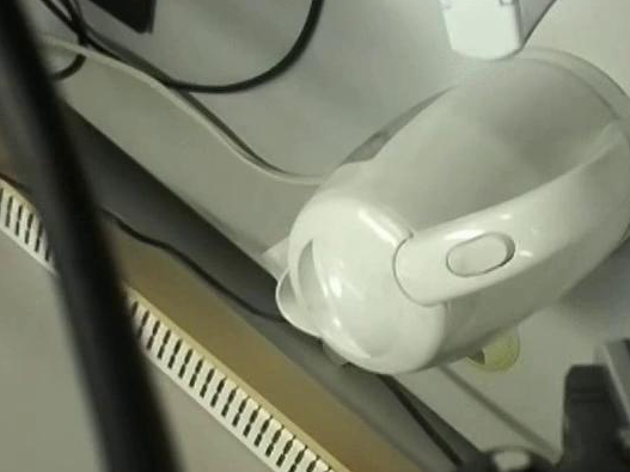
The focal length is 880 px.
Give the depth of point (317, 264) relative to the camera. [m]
0.499
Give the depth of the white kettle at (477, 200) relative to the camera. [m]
0.491
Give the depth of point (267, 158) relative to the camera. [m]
0.856
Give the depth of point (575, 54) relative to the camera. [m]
0.628
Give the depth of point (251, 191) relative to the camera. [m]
0.877
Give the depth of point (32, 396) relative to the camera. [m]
0.762
